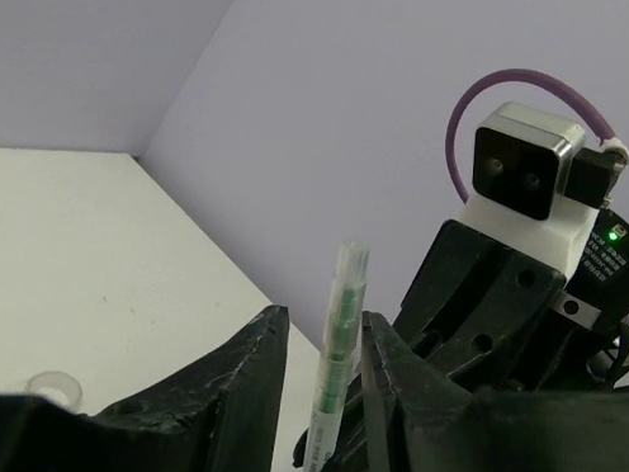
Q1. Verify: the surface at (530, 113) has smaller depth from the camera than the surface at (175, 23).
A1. Yes

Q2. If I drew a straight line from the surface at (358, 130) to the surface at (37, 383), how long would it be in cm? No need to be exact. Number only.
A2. 57

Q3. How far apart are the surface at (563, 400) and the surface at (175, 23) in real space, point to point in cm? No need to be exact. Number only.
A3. 89

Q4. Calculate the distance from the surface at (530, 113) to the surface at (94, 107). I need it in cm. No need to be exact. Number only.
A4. 77

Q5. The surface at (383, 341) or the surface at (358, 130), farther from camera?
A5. surface at (358, 130)

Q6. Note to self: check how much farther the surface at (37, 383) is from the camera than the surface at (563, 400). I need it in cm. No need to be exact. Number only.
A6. 45

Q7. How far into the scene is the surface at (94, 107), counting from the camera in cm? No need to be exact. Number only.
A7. 82

